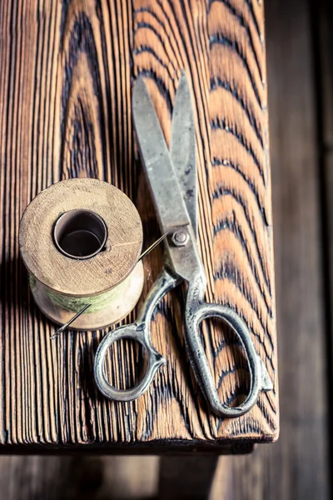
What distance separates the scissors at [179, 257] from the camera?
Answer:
61 centimetres.
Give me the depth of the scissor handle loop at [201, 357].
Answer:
60 centimetres.
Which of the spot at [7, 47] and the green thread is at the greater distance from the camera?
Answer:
The spot at [7, 47].
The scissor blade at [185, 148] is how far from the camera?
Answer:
63 centimetres.
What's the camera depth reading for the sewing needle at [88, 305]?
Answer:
59 centimetres.
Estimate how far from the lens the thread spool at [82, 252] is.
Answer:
61 centimetres.
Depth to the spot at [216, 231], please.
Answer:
64 centimetres.
